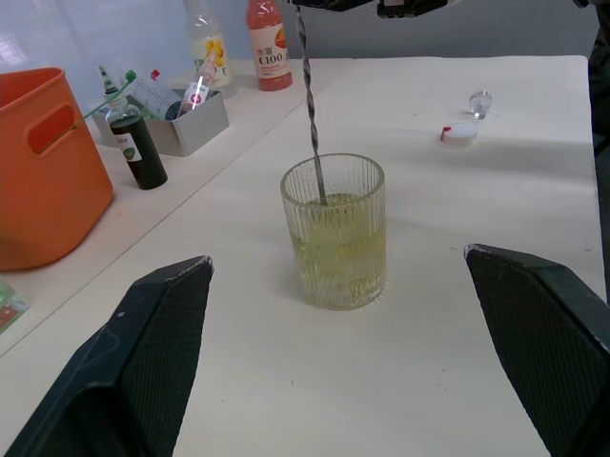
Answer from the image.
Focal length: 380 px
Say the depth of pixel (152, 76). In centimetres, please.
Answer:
approx. 56.5 cm
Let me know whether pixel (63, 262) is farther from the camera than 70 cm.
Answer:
no
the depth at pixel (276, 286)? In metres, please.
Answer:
approx. 0.305 m
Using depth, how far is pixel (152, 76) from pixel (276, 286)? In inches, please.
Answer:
approx. 17.0 in
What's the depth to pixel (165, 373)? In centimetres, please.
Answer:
approx. 6.9 cm
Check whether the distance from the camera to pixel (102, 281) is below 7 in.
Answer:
no
